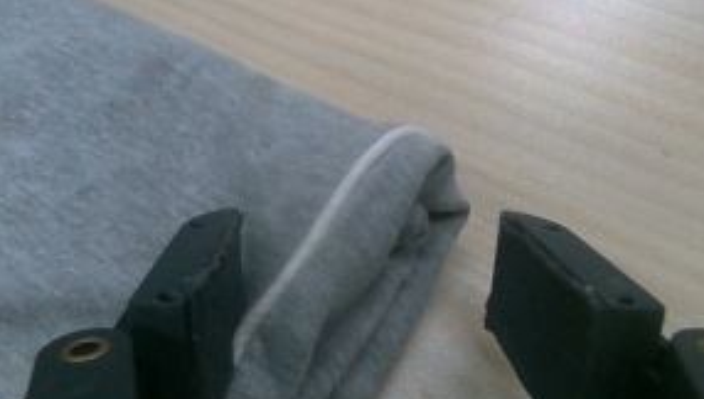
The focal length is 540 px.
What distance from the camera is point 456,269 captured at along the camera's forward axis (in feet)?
0.406

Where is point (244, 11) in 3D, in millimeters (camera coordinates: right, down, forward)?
(-35, -61, 172)

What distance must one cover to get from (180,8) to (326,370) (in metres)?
0.134

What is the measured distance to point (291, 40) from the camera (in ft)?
0.541

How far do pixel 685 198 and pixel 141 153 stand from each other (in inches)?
5.11

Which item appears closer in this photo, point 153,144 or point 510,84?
point 153,144

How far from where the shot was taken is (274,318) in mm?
85

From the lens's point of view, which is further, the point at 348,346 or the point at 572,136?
the point at 572,136

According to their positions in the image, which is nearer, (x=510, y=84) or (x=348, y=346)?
(x=348, y=346)

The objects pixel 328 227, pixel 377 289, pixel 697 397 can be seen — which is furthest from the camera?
pixel 377 289

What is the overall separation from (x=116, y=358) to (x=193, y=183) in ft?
0.179

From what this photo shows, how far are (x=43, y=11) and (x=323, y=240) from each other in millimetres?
122

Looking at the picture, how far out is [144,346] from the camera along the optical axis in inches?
2.59

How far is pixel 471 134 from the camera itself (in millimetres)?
146

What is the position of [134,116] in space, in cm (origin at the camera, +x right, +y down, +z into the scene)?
(-5.1, -1.9, 12.2)

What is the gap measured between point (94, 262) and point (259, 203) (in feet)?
0.108

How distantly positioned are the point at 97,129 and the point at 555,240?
3.91 inches

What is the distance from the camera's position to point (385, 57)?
161 millimetres

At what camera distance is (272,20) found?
16.9cm

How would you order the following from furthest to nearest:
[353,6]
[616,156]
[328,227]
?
[353,6]
[616,156]
[328,227]

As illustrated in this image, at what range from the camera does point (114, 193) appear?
0.109 m

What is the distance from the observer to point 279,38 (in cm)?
16.5

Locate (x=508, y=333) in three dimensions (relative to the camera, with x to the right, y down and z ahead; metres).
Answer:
(0.026, 0.022, 0.090)
